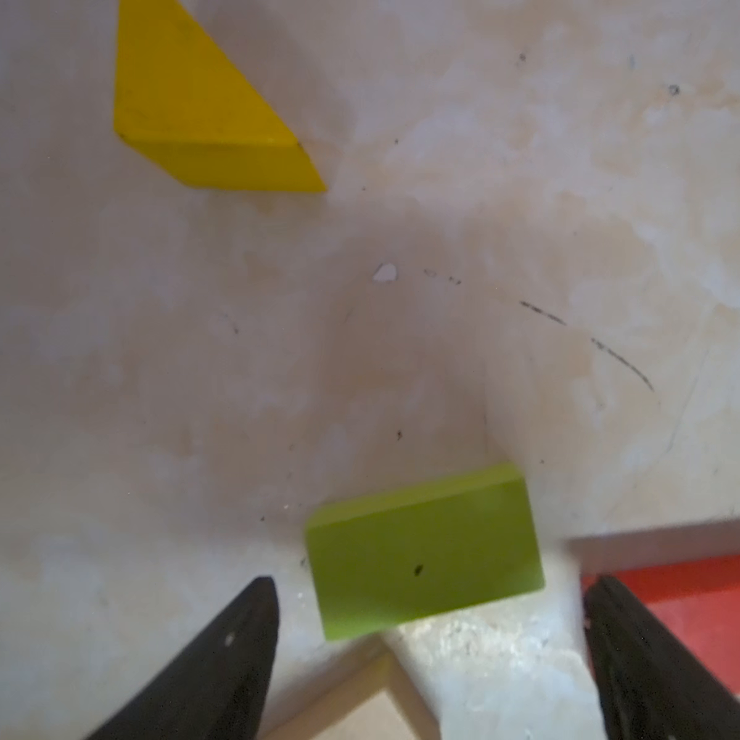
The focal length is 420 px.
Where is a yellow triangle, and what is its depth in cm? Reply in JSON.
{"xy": [198, 108], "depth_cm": 9.3}
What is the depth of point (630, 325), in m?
0.12
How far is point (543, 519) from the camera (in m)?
0.12
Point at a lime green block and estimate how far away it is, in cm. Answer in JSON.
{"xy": [425, 554], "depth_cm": 10.6}
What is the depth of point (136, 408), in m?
0.12
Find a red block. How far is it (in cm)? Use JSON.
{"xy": [731, 615], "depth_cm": 11.4}
